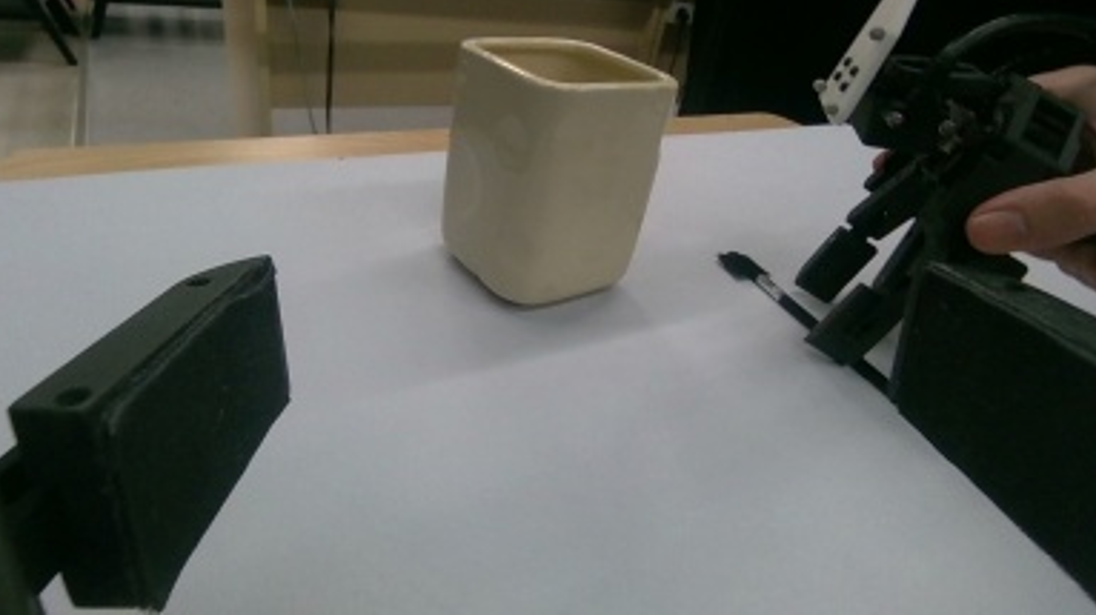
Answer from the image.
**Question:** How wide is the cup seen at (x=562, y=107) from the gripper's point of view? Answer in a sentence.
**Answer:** That'd be about 9.7 cm.

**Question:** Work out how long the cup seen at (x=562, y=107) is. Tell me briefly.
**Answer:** Approximately 13.6 cm.

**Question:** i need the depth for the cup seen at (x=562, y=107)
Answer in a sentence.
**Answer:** The cup seen at (x=562, y=107) sits about 24.1 cm away.

